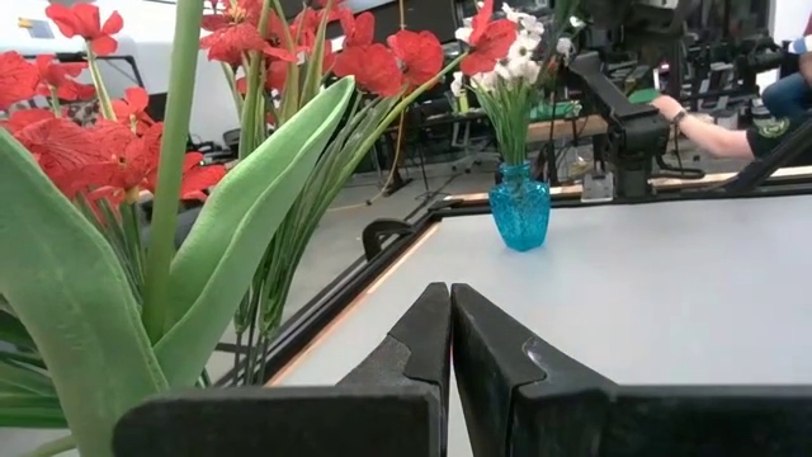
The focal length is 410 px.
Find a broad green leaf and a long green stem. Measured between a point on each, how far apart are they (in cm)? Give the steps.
Broad green leaf: pixel (218, 258), depth ~ 10.5 cm
Long green stem: pixel (182, 59), depth ~ 10.2 cm
Gap across the image ~ 5.1 cm
Depth gap = 10.5 - 10.2 = 0.3 cm
Total distance = sqrt(gap across the image**2 + depth gap**2) = sqrt(5.1**2 + 0.3**2) = 5.1 cm
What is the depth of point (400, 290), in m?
0.567
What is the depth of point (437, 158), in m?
4.920
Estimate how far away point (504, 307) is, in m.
0.470
